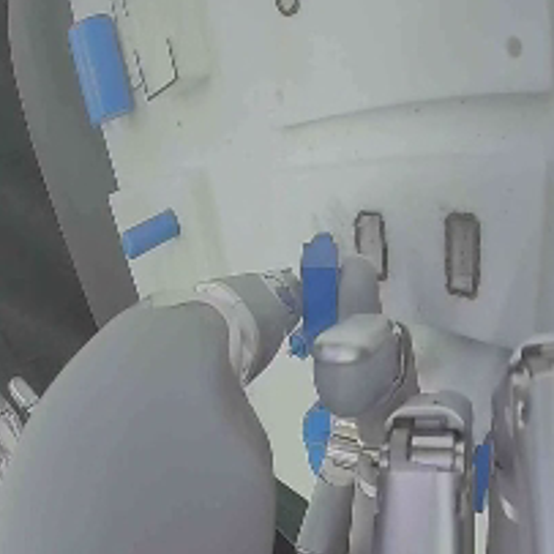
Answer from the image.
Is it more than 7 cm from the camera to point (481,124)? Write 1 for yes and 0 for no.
1

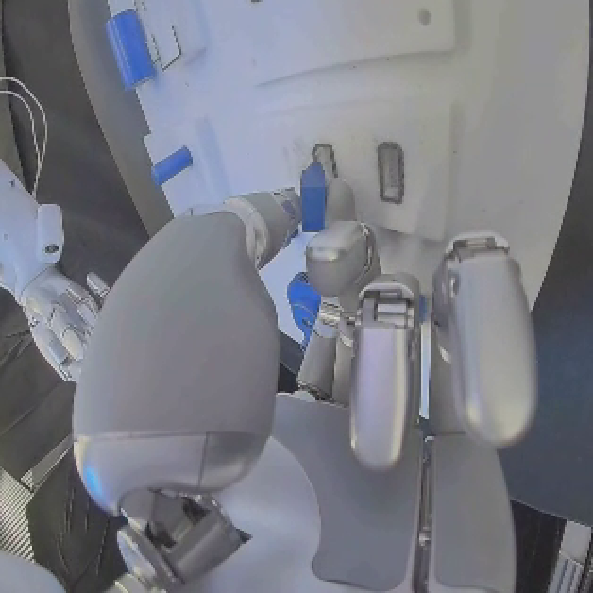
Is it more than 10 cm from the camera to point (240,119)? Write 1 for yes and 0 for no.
1

